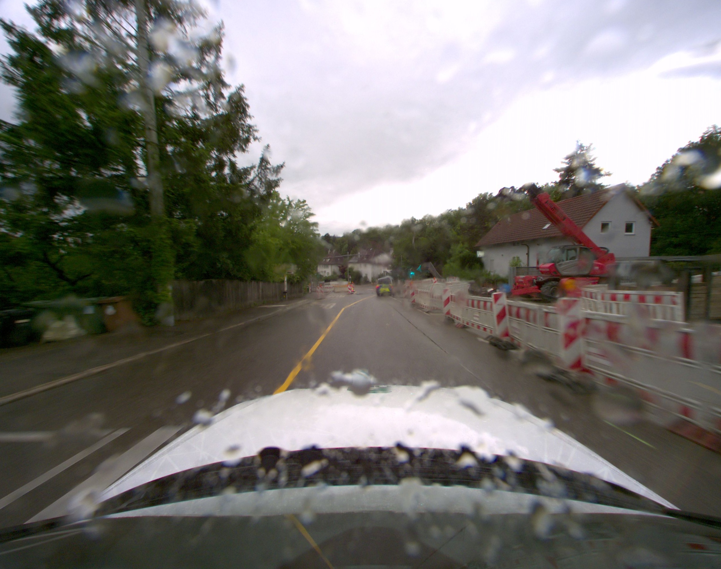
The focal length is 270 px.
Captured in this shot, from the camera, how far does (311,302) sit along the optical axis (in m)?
22.6

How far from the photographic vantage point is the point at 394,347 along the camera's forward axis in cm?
642

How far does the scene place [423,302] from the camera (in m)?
15.0

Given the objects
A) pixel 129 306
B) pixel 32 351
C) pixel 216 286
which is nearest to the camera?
pixel 32 351

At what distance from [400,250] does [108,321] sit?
45565mm

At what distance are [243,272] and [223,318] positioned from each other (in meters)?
3.98

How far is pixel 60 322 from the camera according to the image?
7.43 metres

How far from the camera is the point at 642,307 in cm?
797

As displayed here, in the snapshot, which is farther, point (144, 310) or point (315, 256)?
point (315, 256)

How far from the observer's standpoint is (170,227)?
26.9 feet

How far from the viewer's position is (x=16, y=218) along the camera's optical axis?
770cm

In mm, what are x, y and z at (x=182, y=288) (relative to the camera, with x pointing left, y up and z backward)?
(7225, -221, -10615)

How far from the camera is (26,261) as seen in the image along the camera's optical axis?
297 inches

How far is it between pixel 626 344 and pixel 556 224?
50.6 ft

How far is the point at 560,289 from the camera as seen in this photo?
14406 millimetres

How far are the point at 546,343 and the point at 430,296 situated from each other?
29.6 feet

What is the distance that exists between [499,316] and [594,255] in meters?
13.9

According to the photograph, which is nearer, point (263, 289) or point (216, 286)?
point (216, 286)

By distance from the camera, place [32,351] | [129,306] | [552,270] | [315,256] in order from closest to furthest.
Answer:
[32,351] < [129,306] < [552,270] < [315,256]

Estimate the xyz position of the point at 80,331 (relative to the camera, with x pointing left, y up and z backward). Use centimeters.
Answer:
(823, -140, -779)

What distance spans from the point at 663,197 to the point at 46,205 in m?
58.7

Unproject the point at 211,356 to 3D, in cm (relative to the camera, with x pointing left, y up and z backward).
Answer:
(354, -165, -618)

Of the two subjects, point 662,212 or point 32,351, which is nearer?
point 32,351
